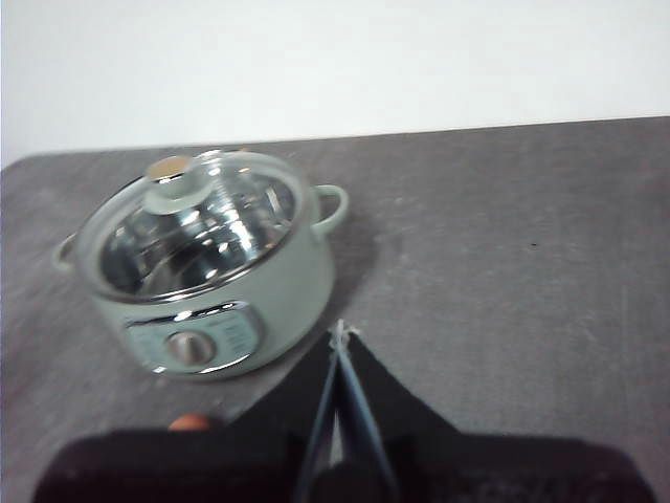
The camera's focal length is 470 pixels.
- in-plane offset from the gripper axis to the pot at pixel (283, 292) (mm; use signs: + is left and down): +54, +119
